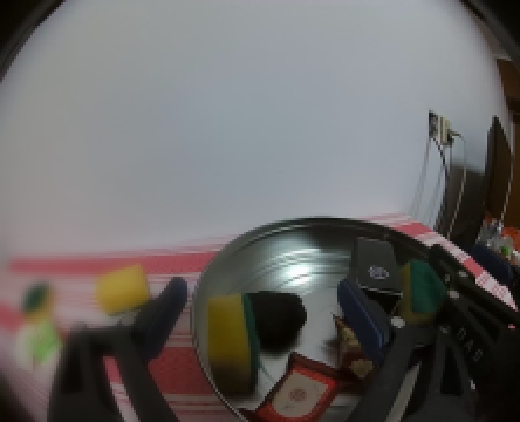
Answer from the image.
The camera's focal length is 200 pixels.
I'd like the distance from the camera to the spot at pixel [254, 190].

Around 35.4 centimeters.

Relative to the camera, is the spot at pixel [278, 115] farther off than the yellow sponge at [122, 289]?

Yep.

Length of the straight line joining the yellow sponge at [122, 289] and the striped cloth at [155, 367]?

Just about 10.2 centimeters.

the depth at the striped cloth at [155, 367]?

The depth is 12.7 centimeters.

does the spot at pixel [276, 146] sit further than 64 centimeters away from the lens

Nope.

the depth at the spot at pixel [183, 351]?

15.0 centimeters or so.

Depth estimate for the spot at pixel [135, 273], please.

I'd estimate 20.3 centimeters.

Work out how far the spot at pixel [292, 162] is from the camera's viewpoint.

The depth is 35.0 centimeters.

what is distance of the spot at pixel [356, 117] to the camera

The camera is 33.7 centimeters from the spot at pixel [356, 117].

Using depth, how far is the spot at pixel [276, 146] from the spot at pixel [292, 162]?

It's about 4.5 centimeters.

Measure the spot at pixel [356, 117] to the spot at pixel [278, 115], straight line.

It comes to 17.1 centimeters.

